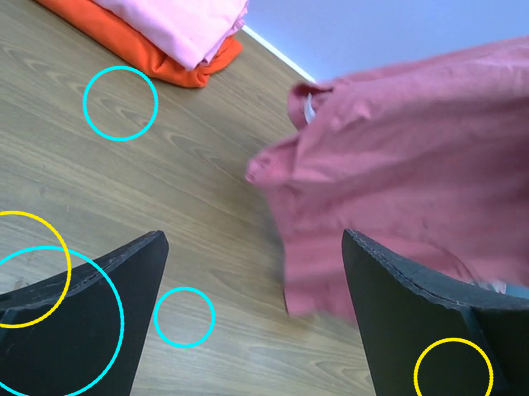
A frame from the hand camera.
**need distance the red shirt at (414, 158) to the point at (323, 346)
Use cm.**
26.2

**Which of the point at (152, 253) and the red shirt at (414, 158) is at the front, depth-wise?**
point at (152, 253)

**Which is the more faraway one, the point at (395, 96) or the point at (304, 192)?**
point at (304, 192)

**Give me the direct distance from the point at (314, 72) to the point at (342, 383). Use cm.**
56.4

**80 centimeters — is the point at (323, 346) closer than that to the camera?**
Yes

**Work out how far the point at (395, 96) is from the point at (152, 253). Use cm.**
22.6

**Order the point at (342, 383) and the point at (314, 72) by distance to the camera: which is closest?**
point at (342, 383)

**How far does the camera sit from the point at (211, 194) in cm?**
40.3

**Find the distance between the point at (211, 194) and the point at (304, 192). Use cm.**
12.9

